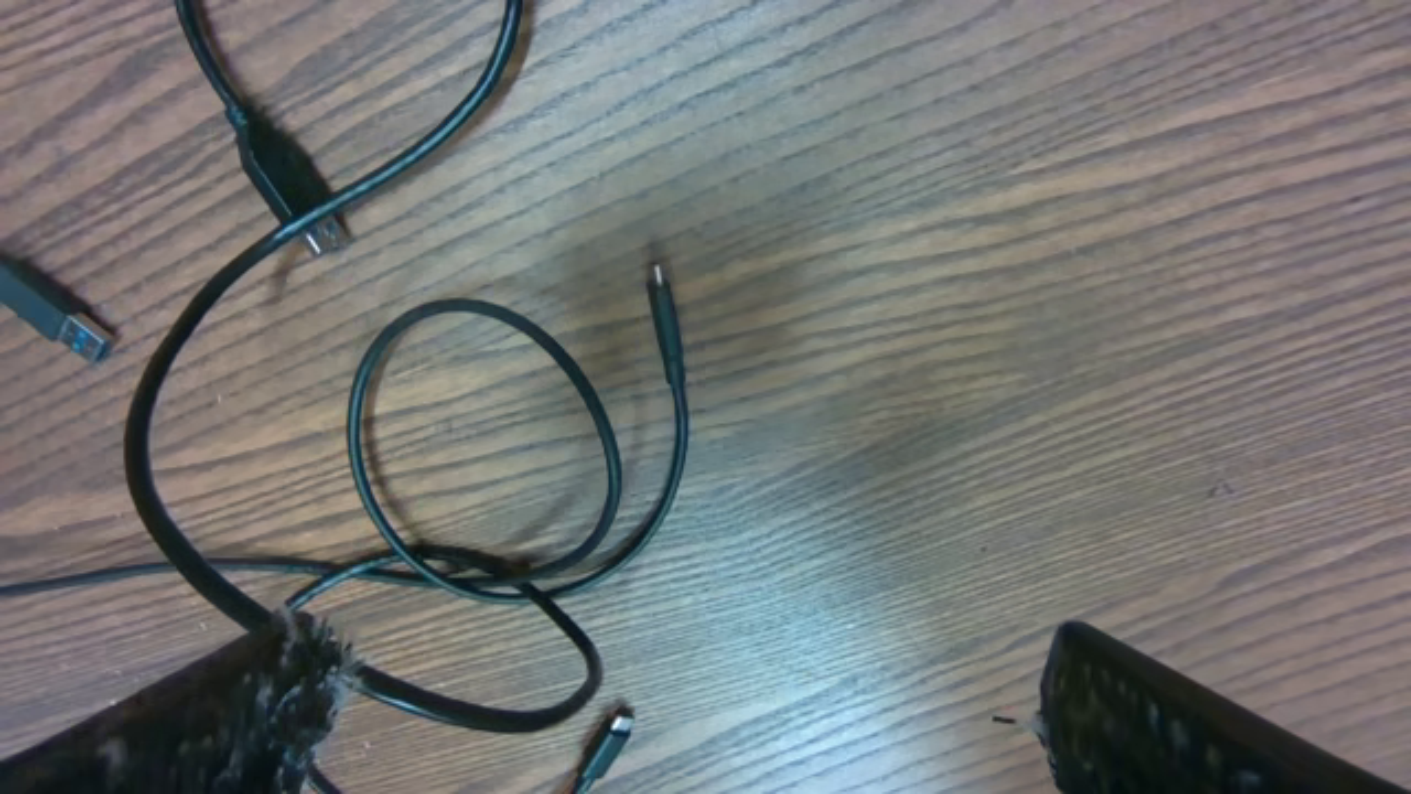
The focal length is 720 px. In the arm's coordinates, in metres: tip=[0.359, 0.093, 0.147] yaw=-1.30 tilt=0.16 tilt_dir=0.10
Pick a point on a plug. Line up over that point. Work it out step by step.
Plug: at (281, 168)
Going straight down, the gripper lands at: (688, 379)
Gap right in the image ≈ -0.128 m
Gap up in the image ≈ 0.068 m
Image right, in the arm's axes = (cos(yaw), sin(yaw)) = (cos(-1.30), sin(-1.30)) = (0.267, -0.964)
Image up, in the arm's axes = (-sin(yaw), cos(yaw)) = (0.964, 0.267)
Move = gap right × image right + gap up × image up = -0.128 × (0.267, -0.964) + 0.068 × (0.964, 0.267) = (0.031, 0.142) m
New position = tip + move = (0.359, 0.093) + (0.031, 0.142) = (0.390, 0.235) m
Distance to move = √(0.031² + 0.142²) = 0.145 m
Already lined up (within 0.02 m)? 0.145 ≥ 0.02, so no
